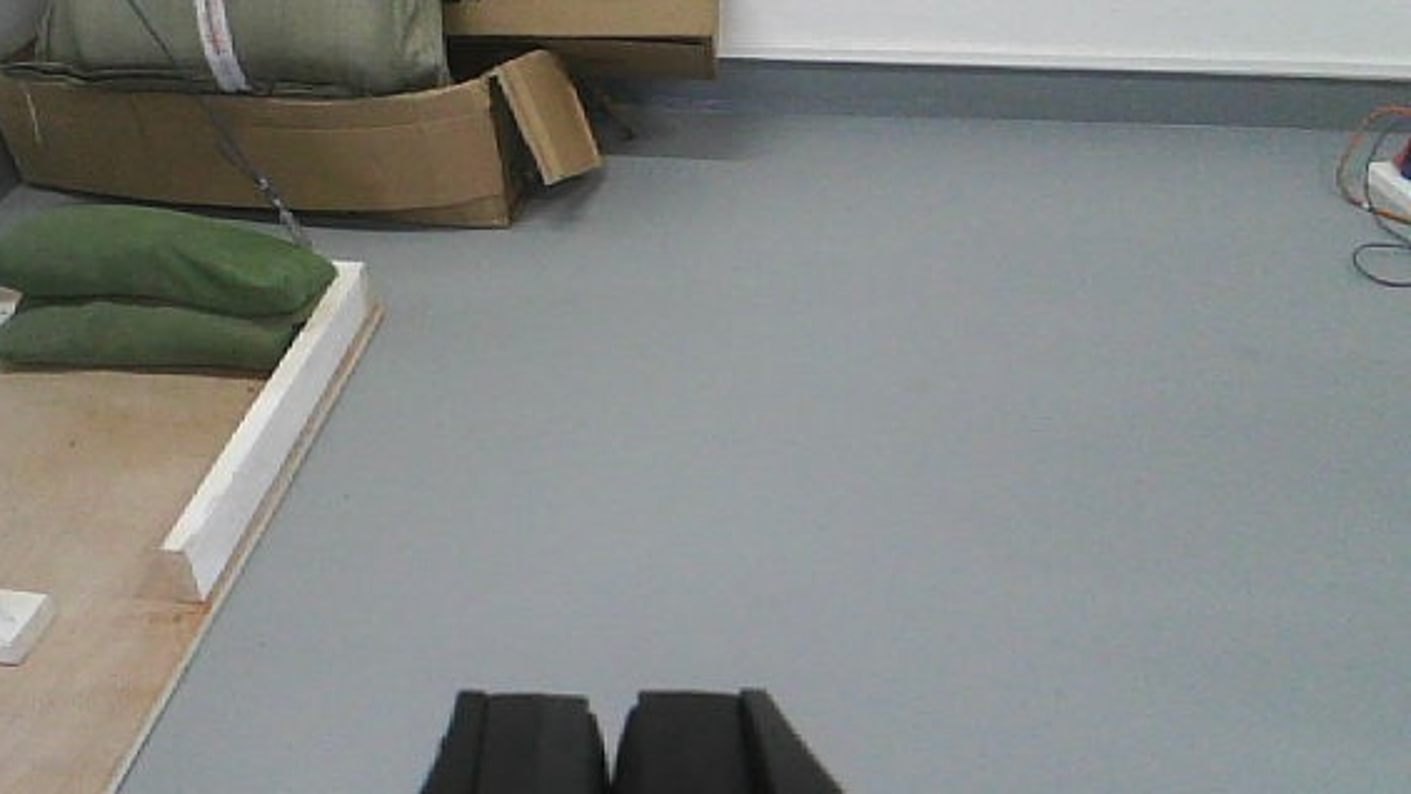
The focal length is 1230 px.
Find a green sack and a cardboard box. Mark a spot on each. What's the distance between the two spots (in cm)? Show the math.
Green sack: at (103, 250), depth ≈ 171.8 cm
Cardboard box: at (448, 156), depth ≈ 206.5 cm
Offset in the image plane ≈ 48.1 cm
Depth offset = 206.5 - 171.8 = 34.7 cm
Straight-line distance = √(offset in the image plane² + depth offset²) = √(48.1² + 34.7²) = 59.3 cm
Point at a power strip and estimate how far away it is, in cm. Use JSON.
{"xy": [1387, 183], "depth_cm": 216.7}
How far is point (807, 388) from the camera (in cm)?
175.7
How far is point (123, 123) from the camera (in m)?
2.116
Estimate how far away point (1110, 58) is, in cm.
240.4
